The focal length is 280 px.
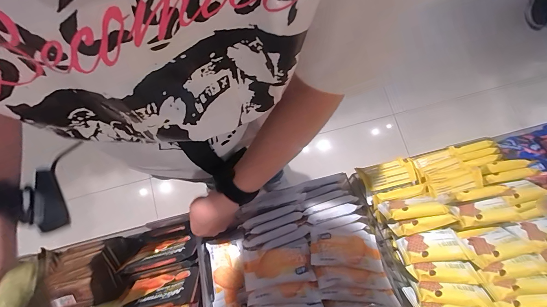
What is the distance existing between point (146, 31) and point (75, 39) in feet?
0.13

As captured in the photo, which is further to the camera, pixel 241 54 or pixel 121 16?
pixel 241 54

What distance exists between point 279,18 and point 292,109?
142 millimetres

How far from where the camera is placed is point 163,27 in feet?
0.58

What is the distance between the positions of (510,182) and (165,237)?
63.5 cm

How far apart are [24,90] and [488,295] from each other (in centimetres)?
59.6

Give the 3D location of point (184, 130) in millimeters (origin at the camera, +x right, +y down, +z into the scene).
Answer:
(-78, -20, 247)

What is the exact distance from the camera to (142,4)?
16.2 cm

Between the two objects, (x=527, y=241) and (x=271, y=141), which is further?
(x=527, y=241)

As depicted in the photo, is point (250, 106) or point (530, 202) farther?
point (530, 202)

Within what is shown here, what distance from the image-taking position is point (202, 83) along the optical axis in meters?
0.24

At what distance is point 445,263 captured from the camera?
424mm

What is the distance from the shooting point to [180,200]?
131.2 cm

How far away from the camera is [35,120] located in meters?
0.24

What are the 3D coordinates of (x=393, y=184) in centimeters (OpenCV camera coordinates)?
(21.9, 5.7, 51.2)

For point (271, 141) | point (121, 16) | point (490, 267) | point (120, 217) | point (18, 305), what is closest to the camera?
point (121, 16)

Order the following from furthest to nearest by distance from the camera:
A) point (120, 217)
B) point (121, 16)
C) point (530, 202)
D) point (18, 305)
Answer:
point (120, 217), point (530, 202), point (18, 305), point (121, 16)

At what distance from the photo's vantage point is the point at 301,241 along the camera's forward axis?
491mm

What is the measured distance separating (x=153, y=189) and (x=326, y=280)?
3.539 feet

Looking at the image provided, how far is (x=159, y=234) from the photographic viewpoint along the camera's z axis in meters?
0.56

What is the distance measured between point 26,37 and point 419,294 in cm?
50.6

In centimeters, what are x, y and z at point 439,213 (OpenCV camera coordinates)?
(25.8, 9.4, 43.8)

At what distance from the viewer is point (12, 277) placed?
0.781ft
